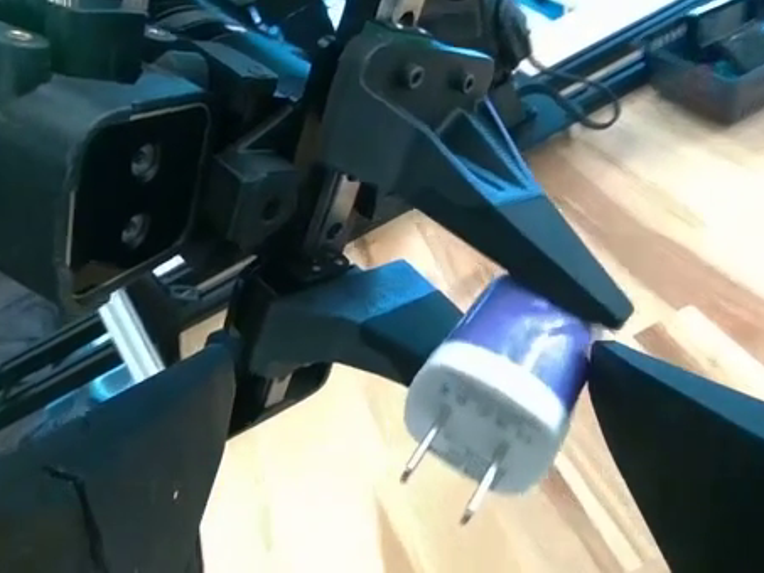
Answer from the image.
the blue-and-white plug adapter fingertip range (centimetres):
1.6
